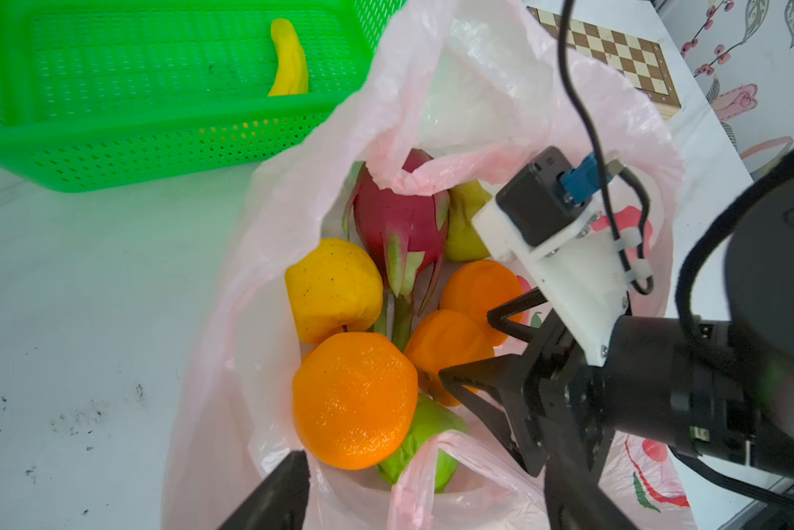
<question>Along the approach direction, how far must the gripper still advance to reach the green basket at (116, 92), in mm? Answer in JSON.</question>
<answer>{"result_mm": 278}</answer>
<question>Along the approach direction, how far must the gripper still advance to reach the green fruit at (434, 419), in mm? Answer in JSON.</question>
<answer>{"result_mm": 105}</answer>
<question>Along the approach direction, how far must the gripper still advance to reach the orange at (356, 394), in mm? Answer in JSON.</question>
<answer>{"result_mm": 75}</answer>
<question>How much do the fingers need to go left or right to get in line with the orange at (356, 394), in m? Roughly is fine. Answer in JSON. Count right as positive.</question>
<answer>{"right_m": -0.04}</answer>
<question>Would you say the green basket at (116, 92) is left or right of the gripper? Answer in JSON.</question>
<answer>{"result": "left"}</answer>
